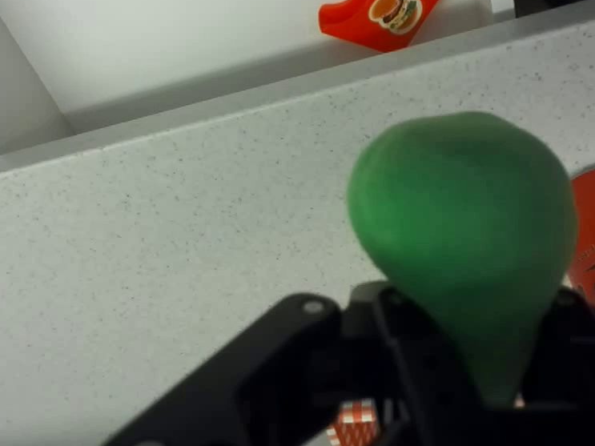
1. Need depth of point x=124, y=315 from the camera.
45.6 cm
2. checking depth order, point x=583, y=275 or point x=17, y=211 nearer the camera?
Point x=583, y=275
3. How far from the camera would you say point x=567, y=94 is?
31.0 cm
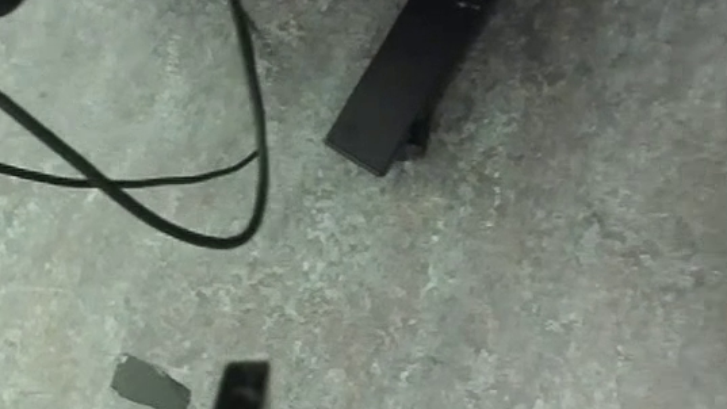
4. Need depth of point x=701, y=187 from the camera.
96.5 cm
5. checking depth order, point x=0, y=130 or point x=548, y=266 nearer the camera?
Point x=548, y=266
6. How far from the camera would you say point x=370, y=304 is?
105.9 cm
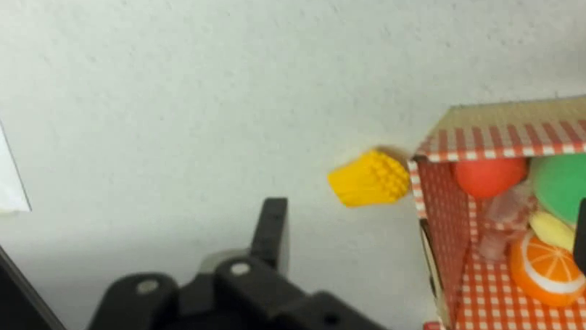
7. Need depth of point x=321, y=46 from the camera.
40.1 cm
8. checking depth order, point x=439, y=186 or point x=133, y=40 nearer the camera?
Point x=439, y=186
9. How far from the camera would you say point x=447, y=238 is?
39.2 cm
